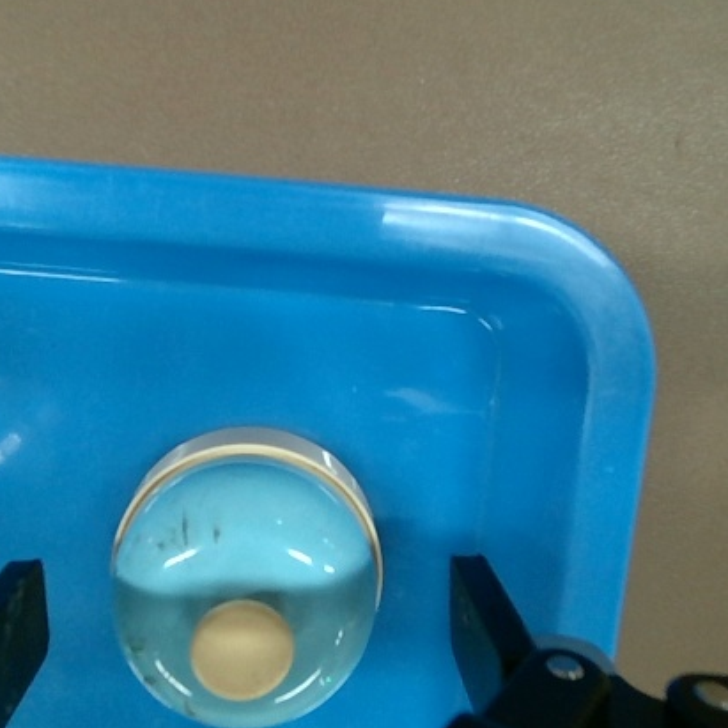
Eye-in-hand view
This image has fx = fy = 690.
[request] the depth at the bell @ (248, 576)? Use inches. Return JSON.
[reply] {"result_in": 5.5}
